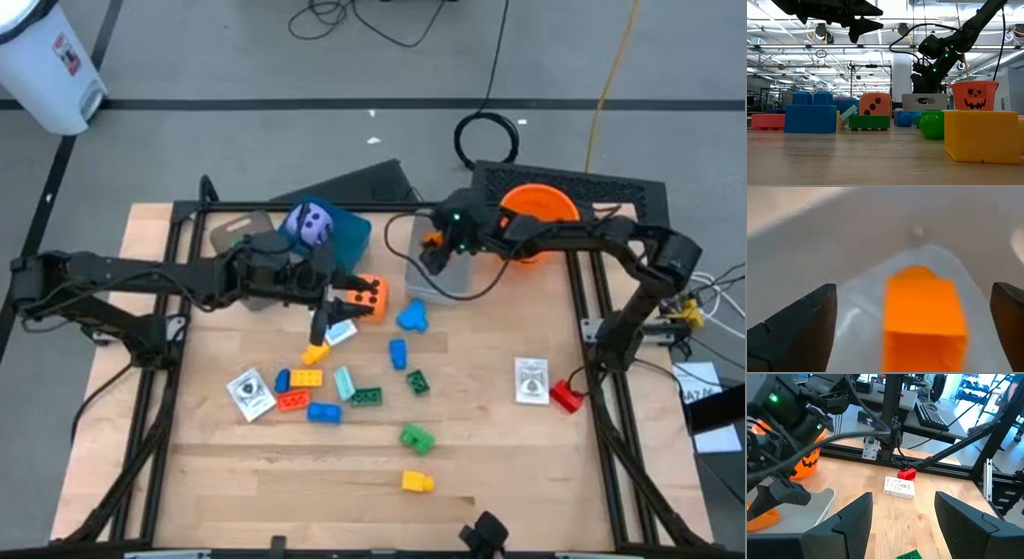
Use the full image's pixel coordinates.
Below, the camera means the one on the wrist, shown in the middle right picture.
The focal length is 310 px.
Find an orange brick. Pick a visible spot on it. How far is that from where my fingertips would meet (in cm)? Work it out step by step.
Where the fingertips would meet: pixel (913, 294), depth ≈ 10.9 cm
Orange brick: pixel (925, 322), depth ≈ 11.4 cm
Forward = object depth - fingertip depth = 11.4 - 10.9 = 0.5 cm
Right of the fingertips ≈ 0.5 cm
Down from the fingertips ≈ 1.1 cm
Distance = sqrt(forward^2 + right^2 + down^2) = sqrt(0.5^2 + 0.5^2 + 1.1^2) = 1.3 cm
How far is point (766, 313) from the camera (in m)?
0.16
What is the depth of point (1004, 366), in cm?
15.9
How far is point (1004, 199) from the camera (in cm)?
12.0
